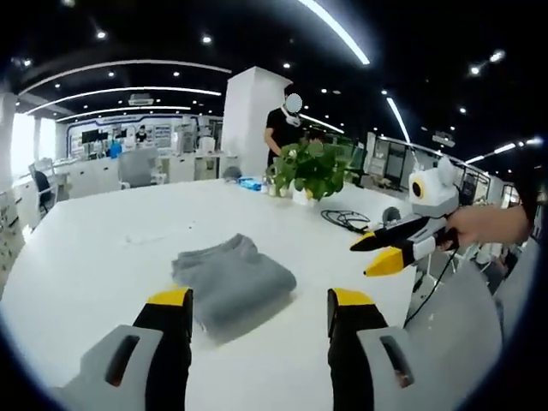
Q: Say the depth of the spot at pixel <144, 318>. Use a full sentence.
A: Relative to the camera, the spot at pixel <144, 318> sits at a depth of 0.06 m.
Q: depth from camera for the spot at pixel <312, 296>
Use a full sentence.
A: The distance from the camera to the spot at pixel <312, 296> comes out to 0.32 m.
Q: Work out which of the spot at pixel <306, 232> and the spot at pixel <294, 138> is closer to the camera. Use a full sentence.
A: Between the spot at pixel <294, 138> and the spot at pixel <306, 232>, the nearer to the camera turns out to be the spot at pixel <306, 232>.
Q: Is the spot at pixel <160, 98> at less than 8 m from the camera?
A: yep
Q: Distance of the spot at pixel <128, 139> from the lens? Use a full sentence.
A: The distance between the lens and the spot at pixel <128, 139> is 2.40 m.
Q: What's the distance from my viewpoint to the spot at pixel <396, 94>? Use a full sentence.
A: From the lens, the spot at pixel <396, 94> is about 2.68 m away.
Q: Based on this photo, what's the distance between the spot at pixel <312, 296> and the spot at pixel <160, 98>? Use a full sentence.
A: The spot at pixel <160, 98> lies at a distance from the spot at pixel <312, 296> of about 7.01 m.
